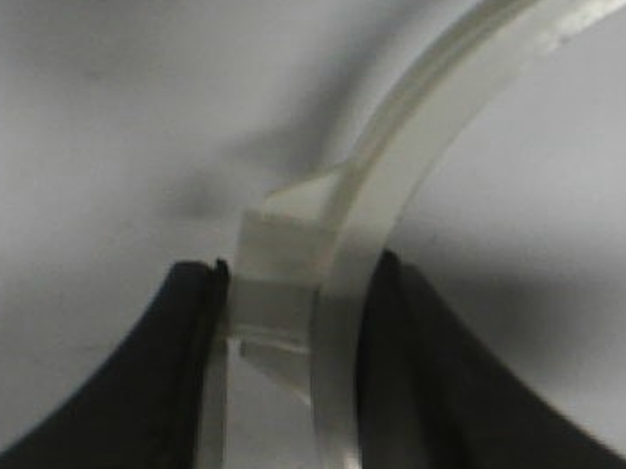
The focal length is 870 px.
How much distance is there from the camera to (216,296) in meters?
0.116

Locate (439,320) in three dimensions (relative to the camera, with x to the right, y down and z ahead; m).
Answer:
(0.015, 0.010, 0.106)

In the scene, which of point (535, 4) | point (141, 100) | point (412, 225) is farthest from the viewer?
point (412, 225)

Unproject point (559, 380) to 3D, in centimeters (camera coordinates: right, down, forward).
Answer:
(4.7, 2.8, 17.6)

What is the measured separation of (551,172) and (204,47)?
6.9 cm

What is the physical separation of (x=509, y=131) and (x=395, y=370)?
0.069m

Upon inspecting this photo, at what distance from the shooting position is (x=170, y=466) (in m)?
0.076

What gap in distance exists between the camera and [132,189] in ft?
0.457

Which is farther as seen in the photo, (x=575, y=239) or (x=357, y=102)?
(x=575, y=239)

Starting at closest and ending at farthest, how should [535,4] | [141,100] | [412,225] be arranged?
[535,4]
[141,100]
[412,225]

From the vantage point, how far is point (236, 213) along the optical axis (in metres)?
0.145

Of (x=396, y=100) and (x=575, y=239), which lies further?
(x=575, y=239)

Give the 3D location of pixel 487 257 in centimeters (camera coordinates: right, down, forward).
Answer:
(3.2, 0.4, 16.3)

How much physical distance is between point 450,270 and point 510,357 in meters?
0.023

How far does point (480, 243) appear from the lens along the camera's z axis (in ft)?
0.531

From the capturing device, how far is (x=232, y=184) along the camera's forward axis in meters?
0.143

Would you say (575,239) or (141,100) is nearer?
(141,100)

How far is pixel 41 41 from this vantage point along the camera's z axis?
0.422ft

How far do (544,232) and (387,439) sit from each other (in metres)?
0.074

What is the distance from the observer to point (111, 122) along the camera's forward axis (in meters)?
0.135

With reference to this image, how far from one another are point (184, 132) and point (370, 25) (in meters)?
0.036

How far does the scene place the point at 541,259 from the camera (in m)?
0.167

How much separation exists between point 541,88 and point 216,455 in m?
0.086
